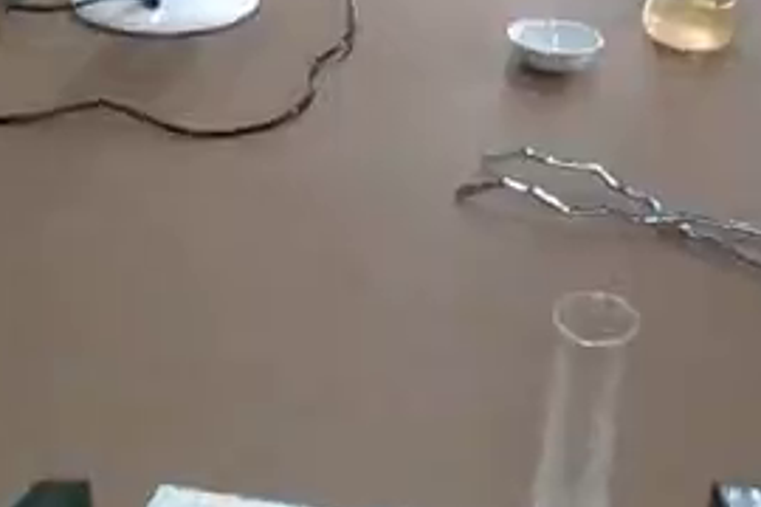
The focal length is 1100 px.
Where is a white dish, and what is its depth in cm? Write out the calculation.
Position in the image: (551, 46)
Endpoints: (514, 46), (601, 46)
Size in pixels = 601 - 514 = 87 px
True size ≈ 6.2 cm
Depth = focal length × true size / size in pixels = 1100 × 6.2 / 87 = 78.4 cm
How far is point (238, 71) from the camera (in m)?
0.733
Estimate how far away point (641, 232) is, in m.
0.594
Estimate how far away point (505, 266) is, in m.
0.554
